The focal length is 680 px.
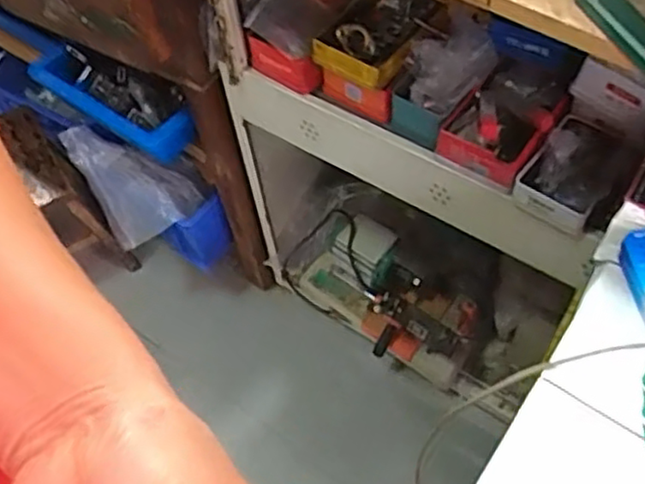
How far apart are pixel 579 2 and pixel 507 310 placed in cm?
73.9

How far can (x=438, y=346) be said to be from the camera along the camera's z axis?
3.780 feet

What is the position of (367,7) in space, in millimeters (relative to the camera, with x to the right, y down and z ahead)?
(57, -296, 850)

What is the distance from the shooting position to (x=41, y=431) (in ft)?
0.642

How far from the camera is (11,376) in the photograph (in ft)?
0.672

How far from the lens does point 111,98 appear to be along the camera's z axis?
1.061 metres

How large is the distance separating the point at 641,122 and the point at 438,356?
59.2cm

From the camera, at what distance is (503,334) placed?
3.738 feet

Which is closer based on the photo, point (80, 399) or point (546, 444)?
point (80, 399)

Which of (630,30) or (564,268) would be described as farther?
(564,268)

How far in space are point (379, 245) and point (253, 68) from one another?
0.423 metres

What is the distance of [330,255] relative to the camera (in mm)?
1228

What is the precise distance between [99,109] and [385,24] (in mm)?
492

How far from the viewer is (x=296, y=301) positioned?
132.0 centimetres

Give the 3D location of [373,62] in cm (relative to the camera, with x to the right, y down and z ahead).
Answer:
(6.1, -21.2, 79.7)

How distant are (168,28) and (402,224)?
53.5 centimetres

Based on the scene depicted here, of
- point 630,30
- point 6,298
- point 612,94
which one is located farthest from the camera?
point 612,94

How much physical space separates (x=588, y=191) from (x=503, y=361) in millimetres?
526

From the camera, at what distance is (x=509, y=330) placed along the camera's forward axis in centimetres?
113.4

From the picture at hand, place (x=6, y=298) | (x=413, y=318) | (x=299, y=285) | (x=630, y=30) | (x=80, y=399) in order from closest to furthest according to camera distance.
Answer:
(x=80, y=399) → (x=6, y=298) → (x=630, y=30) → (x=413, y=318) → (x=299, y=285)

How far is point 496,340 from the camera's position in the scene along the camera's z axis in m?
1.148

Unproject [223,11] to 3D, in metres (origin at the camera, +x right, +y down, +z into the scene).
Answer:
(-0.119, -0.278, 0.820)

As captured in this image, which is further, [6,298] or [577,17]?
[577,17]
